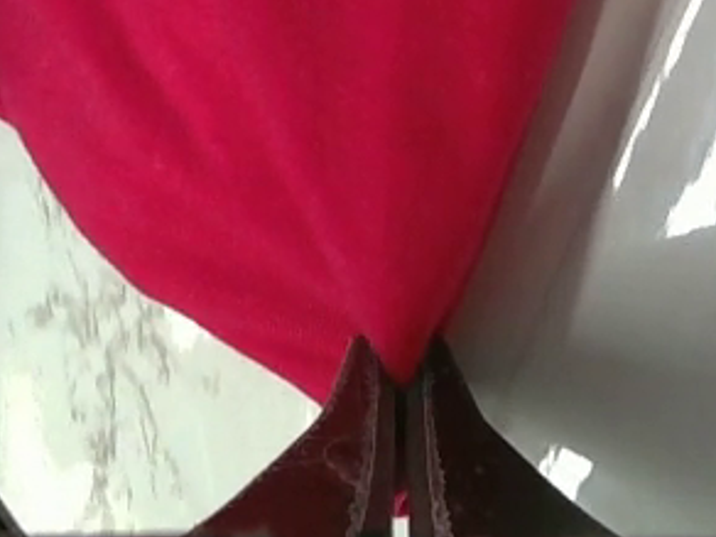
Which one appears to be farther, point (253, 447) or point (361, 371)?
point (253, 447)

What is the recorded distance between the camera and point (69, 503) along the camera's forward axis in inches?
11.27

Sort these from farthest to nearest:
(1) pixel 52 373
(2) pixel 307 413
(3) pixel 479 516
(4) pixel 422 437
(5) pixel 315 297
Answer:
(1) pixel 52 373
(2) pixel 307 413
(5) pixel 315 297
(4) pixel 422 437
(3) pixel 479 516

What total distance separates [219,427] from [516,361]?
3.52 inches

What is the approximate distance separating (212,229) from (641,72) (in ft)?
0.267

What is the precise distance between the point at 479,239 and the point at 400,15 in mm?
33

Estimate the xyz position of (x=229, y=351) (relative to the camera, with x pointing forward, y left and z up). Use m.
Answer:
(0.198, 0.026, -0.017)

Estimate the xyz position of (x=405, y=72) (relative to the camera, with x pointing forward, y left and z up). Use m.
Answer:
(0.126, -0.006, 0.026)

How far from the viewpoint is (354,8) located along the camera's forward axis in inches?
5.10

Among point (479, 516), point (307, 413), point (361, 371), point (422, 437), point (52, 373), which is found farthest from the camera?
point (52, 373)

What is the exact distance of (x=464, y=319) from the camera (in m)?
0.147

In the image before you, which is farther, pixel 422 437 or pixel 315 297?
pixel 315 297

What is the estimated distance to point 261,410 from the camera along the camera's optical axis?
196 millimetres

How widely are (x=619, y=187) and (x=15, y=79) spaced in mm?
137

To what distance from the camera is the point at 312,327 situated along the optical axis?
159mm

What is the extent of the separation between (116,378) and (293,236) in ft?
0.344

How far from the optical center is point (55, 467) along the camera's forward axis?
28.6cm

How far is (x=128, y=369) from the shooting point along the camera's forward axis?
0.234 m

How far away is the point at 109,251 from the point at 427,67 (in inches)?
3.52

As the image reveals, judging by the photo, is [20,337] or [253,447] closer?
[253,447]

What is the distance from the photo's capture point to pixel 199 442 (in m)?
0.218

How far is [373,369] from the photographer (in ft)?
0.423

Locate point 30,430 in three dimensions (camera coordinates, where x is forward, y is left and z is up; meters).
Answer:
(0.293, 0.097, -0.048)
